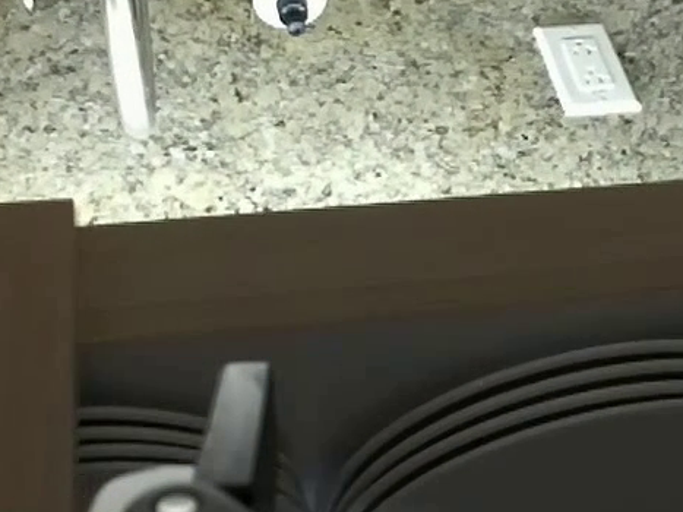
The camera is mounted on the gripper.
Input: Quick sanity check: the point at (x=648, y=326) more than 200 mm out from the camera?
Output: Yes
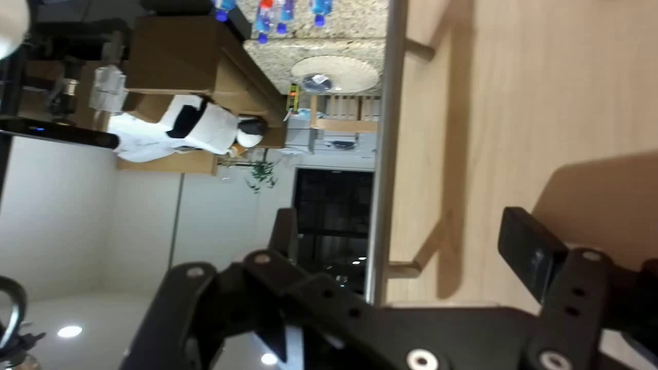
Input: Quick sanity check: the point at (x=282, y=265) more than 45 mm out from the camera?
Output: Yes
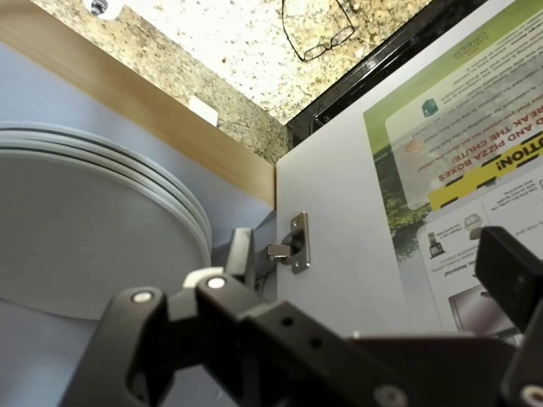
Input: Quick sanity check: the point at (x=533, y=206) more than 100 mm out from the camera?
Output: Yes
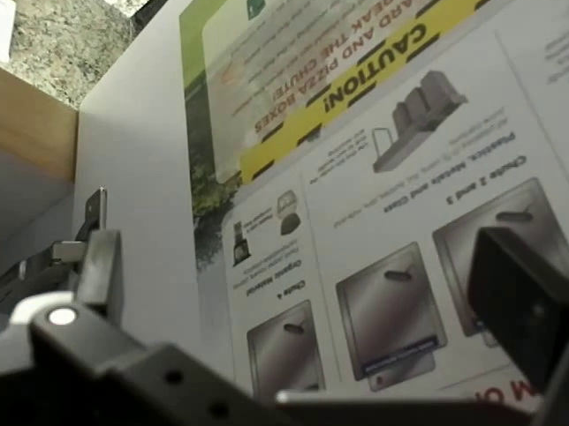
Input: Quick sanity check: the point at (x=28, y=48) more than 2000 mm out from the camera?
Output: No
